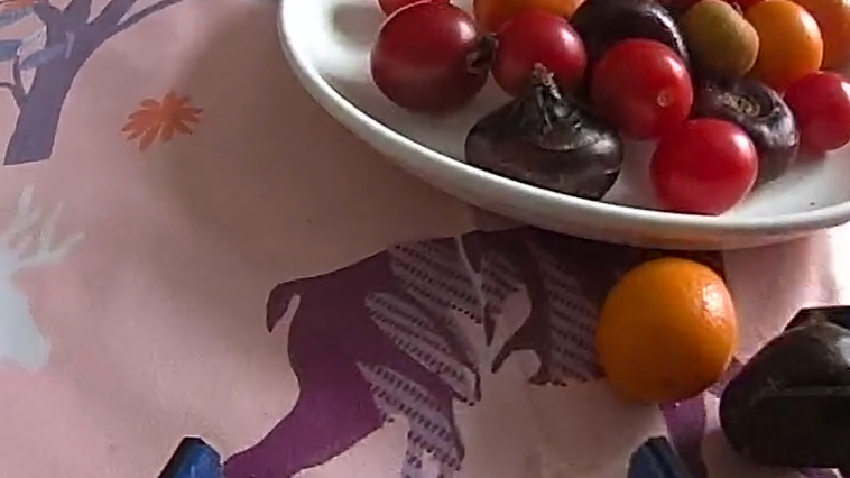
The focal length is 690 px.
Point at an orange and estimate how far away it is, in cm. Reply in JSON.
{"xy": [667, 328], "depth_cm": 15.2}
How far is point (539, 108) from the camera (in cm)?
18.3
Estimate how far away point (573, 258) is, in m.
0.202
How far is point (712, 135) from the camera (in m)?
0.182
